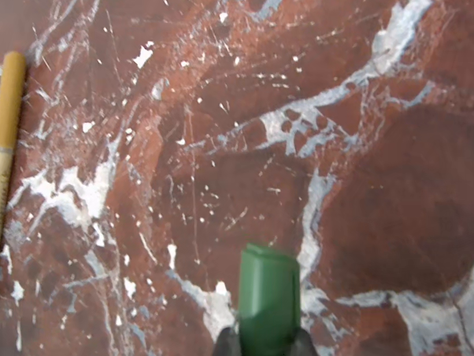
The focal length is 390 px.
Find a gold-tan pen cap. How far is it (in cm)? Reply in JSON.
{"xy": [4, 130], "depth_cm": 24.0}
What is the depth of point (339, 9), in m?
0.168
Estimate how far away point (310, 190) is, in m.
0.158
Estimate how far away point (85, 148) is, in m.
0.220
